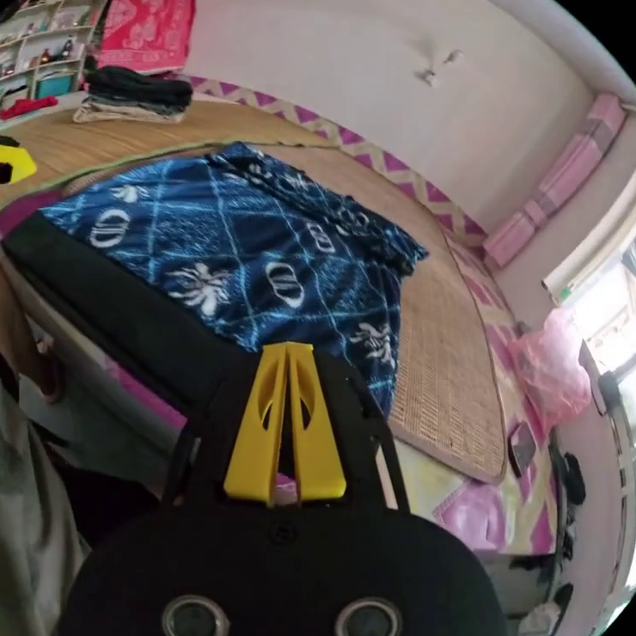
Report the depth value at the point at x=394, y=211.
I'd say 0.963 metres.
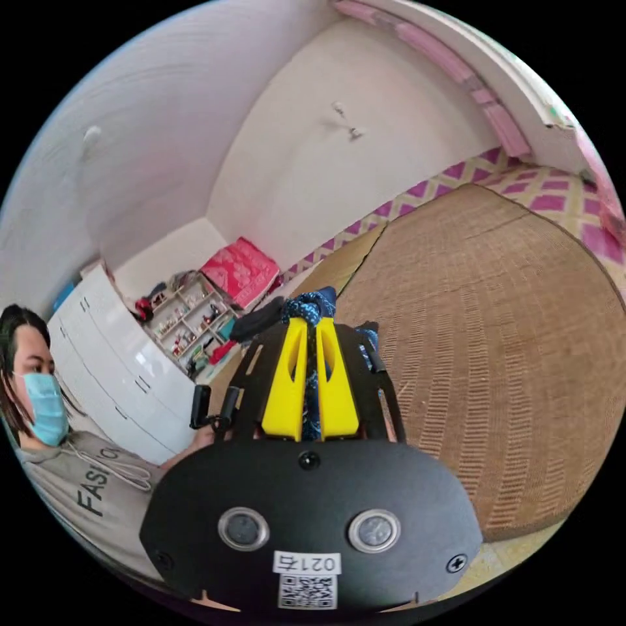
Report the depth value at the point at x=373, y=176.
I'd say 1.281 metres.
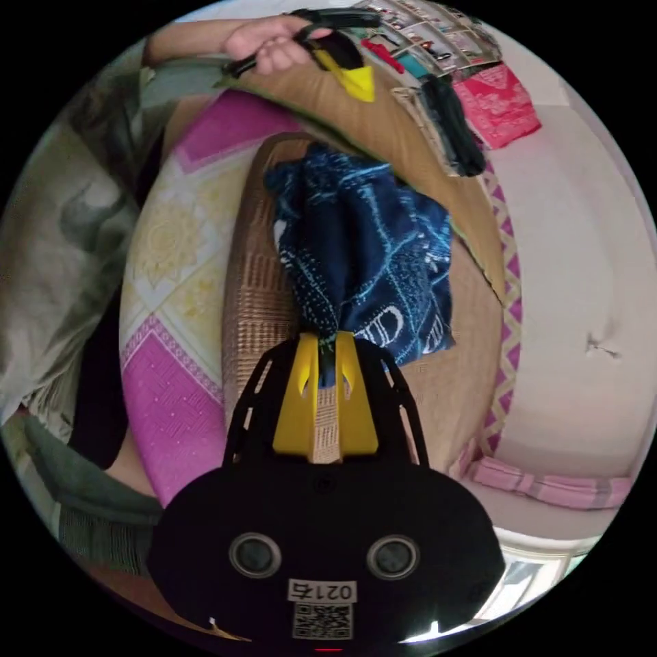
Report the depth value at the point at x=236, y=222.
I'd say 0.168 metres.
